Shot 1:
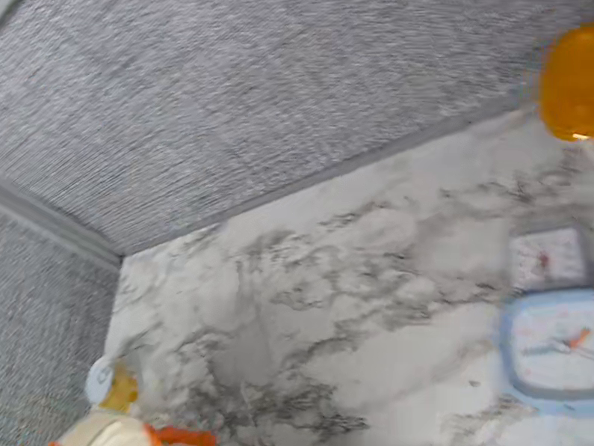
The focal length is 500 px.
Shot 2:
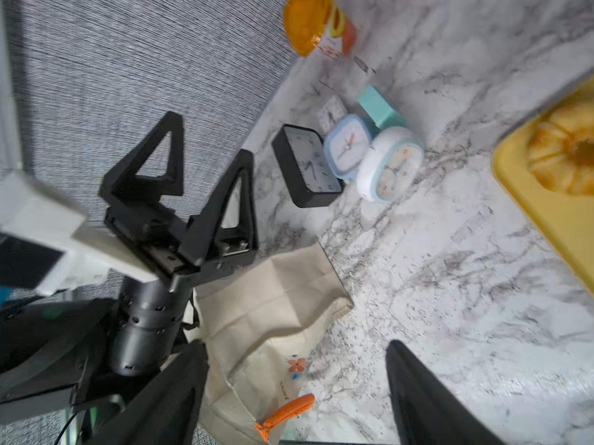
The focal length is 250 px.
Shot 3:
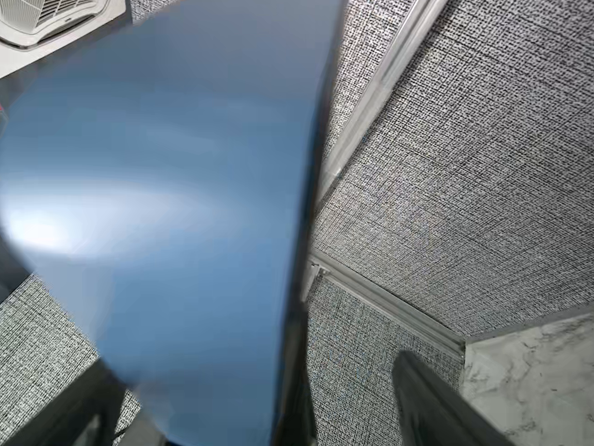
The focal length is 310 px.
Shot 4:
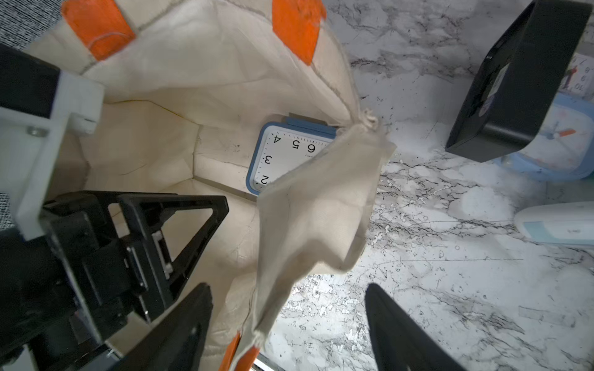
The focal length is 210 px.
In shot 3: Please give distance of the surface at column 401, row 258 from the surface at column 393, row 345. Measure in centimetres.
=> roughly 23.4 cm
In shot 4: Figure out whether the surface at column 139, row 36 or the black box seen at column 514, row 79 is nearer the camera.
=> the surface at column 139, row 36
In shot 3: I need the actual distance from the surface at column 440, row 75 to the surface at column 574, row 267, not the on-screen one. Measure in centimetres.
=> roughly 37.1 cm
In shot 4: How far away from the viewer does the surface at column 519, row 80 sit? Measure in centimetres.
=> roughly 20.5 cm
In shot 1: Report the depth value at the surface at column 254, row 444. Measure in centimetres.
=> roughly 62.7 cm
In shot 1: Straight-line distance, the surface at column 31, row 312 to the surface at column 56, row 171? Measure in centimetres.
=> roughly 26.4 cm
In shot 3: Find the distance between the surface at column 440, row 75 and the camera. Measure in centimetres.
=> roughly 42.8 cm
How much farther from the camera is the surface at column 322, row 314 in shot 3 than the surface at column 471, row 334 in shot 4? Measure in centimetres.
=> 55.6 cm
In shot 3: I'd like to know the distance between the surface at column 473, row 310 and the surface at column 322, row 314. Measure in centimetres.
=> roughly 33.8 cm
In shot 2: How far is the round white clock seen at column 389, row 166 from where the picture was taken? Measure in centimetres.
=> roughly 34.6 cm
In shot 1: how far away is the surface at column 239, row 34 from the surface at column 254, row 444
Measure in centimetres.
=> roughly 46.1 cm
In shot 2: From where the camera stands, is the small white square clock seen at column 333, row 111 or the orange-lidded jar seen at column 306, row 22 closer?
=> the orange-lidded jar
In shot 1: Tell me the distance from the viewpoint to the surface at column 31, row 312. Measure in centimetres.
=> roughly 86.1 cm
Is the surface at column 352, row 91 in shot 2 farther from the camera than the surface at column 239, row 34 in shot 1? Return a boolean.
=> false
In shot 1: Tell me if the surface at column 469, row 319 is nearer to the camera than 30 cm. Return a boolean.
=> false
